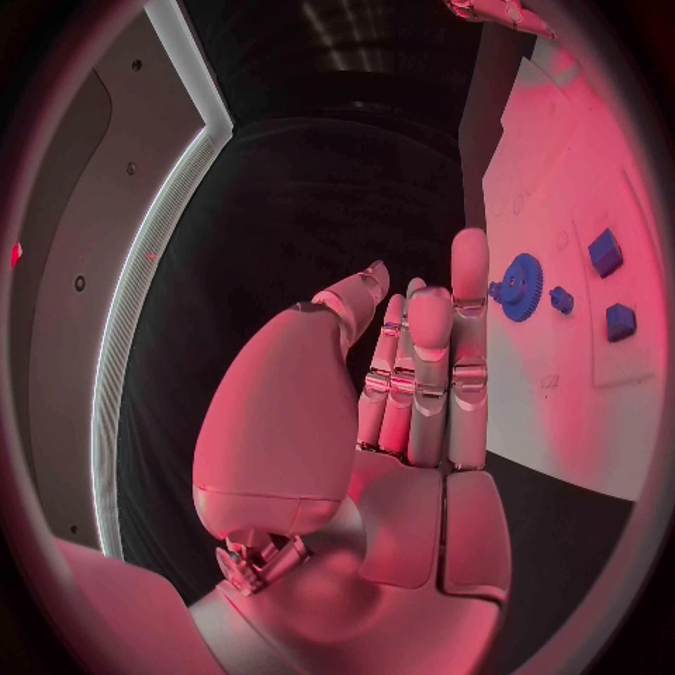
The range from the camera to the spot at pixel (x=498, y=376) is 18.0 centimetres.
The estimated distance from the spot at pixel (x=210, y=386) to the spot at pixel (x=433, y=215) is 104.3 centimetres.
The spot at pixel (x=352, y=177) is at a depth of 74.2 centimetres.
